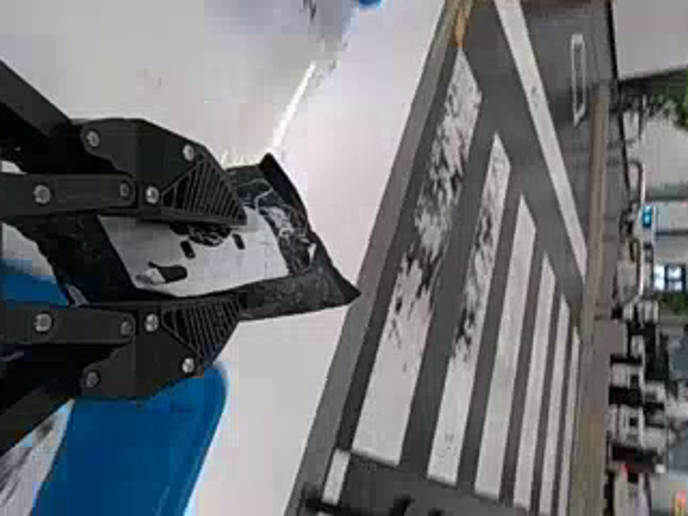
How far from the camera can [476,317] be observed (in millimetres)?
2840

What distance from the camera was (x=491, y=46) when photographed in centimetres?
311.6

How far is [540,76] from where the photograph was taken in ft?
14.048

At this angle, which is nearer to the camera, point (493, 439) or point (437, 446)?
point (437, 446)

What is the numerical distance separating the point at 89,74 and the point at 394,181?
181.1cm

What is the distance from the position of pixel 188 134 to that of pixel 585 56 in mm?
7882

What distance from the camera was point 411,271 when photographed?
85.17 inches

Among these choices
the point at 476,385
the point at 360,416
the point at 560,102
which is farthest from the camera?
the point at 560,102

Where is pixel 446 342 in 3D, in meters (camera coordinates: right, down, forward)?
(0.553, 0.458, 2.478)

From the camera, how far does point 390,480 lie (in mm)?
2001

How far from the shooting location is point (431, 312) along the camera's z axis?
2.332 meters

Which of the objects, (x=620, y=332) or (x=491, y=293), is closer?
(x=491, y=293)

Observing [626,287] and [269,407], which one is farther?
[626,287]

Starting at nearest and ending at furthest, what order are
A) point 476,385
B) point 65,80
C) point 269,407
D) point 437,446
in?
point 65,80 < point 269,407 < point 437,446 < point 476,385

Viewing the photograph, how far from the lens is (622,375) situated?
26.337 ft

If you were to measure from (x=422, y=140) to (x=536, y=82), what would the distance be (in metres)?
2.569

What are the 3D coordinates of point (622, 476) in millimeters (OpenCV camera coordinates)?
(4686, 3690, 7386)

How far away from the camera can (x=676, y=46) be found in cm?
844.4

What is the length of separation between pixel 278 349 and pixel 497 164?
310.1 centimetres

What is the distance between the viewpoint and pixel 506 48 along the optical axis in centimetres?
343.4

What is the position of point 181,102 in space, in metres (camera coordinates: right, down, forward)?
(-0.111, -0.108, 0.334)

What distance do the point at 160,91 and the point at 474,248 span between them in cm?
266.7

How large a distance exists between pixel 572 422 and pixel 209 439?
636.2 centimetres
